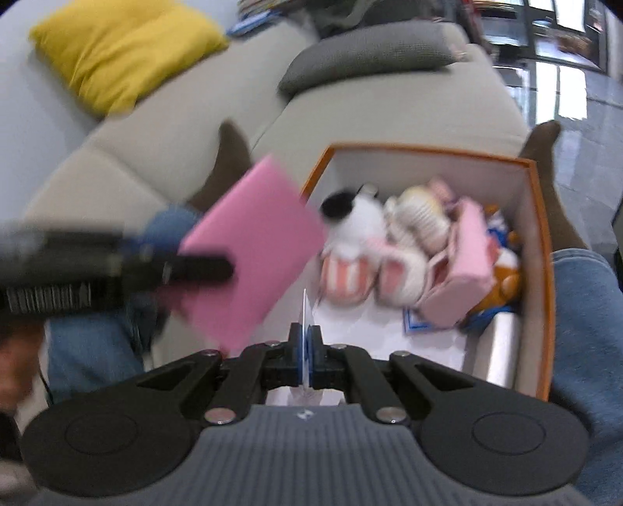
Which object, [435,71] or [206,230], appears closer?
[206,230]

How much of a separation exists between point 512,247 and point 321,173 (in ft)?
0.658

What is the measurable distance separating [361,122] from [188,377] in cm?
56.9

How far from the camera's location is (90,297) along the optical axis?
8.6 centimetres

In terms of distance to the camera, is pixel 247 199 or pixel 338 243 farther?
pixel 338 243

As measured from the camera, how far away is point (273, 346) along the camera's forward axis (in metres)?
0.101

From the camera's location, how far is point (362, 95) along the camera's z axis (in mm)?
601

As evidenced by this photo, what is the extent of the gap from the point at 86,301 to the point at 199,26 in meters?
0.789

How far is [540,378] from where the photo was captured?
12.5cm

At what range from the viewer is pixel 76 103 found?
1.531 ft

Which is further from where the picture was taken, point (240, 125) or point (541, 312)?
point (240, 125)

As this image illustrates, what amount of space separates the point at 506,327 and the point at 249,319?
0.192m

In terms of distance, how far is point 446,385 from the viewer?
0.072 meters

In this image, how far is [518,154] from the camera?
358mm

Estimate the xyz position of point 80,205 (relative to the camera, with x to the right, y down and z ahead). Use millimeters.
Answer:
(-382, -102, 385)

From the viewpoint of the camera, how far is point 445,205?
0.265m

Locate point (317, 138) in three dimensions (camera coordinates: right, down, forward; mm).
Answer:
(25, -253, 545)
